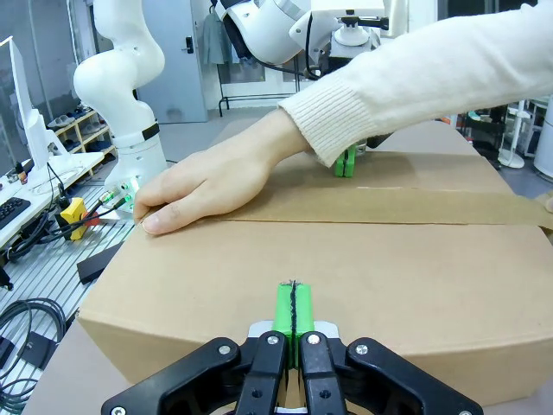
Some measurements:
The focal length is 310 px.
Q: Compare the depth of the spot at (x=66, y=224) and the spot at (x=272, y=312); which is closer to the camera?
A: The spot at (x=272, y=312) sits closer.
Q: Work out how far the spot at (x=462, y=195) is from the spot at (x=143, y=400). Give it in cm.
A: Best guess: 27.4 centimetres.
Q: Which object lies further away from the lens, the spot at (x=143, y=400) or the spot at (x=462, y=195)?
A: The spot at (x=462, y=195) is the more distant one.
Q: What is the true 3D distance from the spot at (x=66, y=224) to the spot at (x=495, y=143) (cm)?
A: About 315.8 centimetres.
